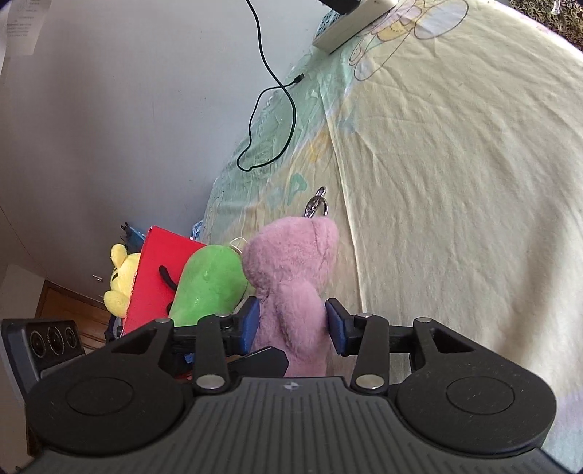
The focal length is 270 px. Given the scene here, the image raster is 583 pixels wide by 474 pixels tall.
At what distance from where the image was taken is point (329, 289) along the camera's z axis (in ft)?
0.596

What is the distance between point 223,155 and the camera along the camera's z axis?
0.726 metres

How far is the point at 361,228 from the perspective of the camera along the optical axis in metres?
0.175

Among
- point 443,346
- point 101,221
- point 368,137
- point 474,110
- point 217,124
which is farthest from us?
point 101,221

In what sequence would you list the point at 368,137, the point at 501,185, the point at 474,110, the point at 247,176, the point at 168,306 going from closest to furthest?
the point at 501,185 < the point at 474,110 < the point at 368,137 < the point at 168,306 < the point at 247,176

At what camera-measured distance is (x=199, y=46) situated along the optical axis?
0.456m

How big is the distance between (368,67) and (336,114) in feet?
0.208

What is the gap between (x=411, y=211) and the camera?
0.466 ft

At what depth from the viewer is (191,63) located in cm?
48.9

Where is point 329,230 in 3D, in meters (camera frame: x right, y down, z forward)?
(0.022, -0.003, 0.156)

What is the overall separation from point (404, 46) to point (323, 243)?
204 millimetres

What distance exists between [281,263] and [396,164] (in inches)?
3.89

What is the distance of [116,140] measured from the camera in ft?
2.155

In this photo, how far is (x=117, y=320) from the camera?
1.247 m

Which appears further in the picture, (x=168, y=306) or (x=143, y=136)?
(x=143, y=136)

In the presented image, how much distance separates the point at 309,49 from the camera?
1.473 feet

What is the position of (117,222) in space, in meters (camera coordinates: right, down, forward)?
(-0.766, -0.056, 1.014)

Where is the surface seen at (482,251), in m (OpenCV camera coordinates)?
(0.083, 0.007, 0.097)

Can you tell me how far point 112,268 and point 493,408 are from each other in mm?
1835

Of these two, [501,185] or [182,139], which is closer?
[501,185]

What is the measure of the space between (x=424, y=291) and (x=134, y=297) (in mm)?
296

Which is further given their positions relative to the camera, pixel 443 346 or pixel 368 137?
pixel 368 137

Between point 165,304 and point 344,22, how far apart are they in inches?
16.80
